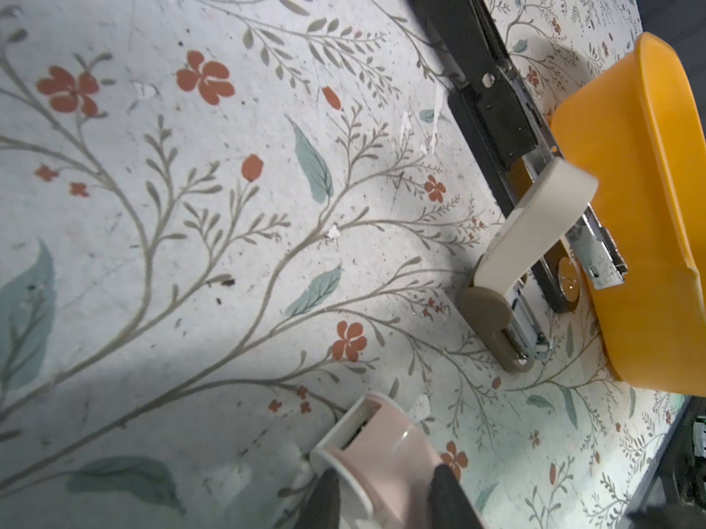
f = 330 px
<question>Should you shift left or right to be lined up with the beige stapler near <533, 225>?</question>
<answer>right</answer>
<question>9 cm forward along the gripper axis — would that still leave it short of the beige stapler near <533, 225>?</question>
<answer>no</answer>
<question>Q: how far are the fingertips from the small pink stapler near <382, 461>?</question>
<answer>7 mm</answer>
